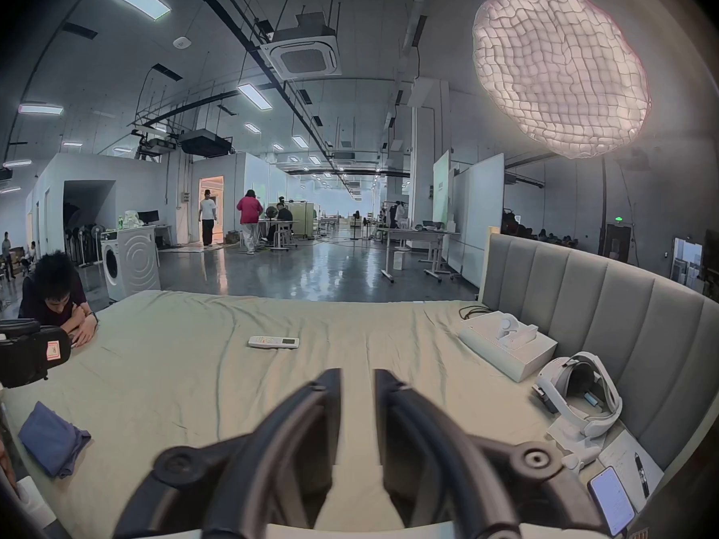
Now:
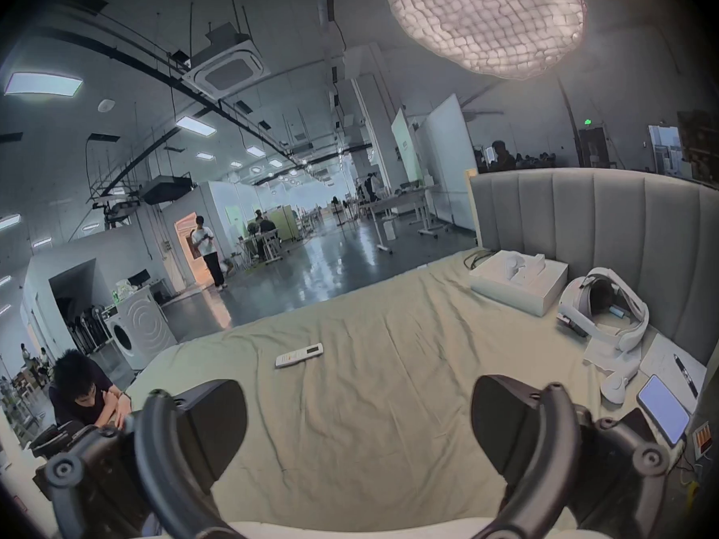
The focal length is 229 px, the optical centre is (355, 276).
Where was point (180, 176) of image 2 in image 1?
[223, 137]
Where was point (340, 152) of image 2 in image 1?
[378, 172]
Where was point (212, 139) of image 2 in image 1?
[264, 115]
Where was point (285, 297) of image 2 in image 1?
[277, 287]
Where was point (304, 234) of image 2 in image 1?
[316, 235]
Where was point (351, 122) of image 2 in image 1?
[398, 148]
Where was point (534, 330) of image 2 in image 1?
[507, 393]
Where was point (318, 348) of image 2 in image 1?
[295, 341]
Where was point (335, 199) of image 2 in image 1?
[357, 214]
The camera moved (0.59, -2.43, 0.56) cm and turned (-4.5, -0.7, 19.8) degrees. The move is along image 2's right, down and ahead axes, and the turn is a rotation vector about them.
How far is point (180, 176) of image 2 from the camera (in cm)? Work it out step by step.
Match in image 1: (223, 137)
Lens distortion: too large to triangulate
Depth ≈ 542.7 cm
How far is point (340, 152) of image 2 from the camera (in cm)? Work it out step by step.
Match in image 1: (378, 172)
Lens distortion: too large to triangulate
Depth ≈ 640.2 cm
